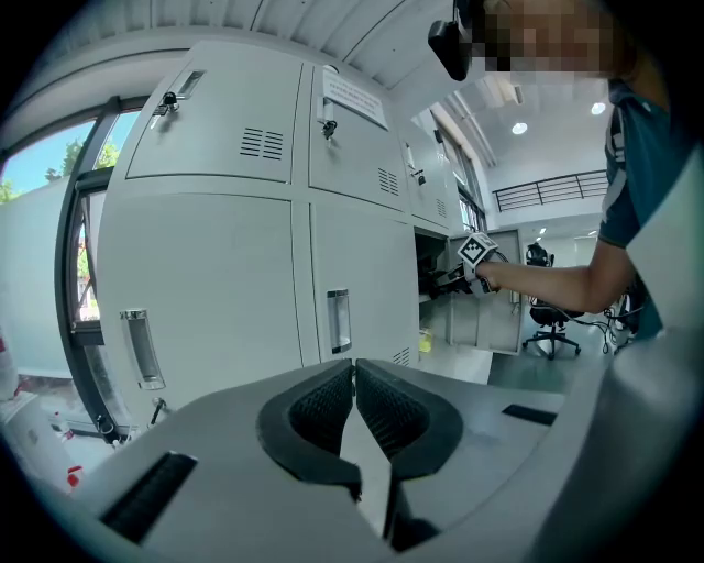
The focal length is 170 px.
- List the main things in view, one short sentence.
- Grey metal lockers with handles and keys, a person with a marker cube at the wrist, a black office chair, windows and a railing.
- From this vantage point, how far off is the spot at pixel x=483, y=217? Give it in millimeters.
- Looks like 4101 millimeters.
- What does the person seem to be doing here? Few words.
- Reaching into an open locker
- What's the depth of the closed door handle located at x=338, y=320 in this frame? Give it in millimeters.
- Maybe 285 millimeters.
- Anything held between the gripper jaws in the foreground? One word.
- Nothing
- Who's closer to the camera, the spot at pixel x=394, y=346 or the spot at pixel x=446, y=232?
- It looks like the spot at pixel x=394, y=346 is nearer.
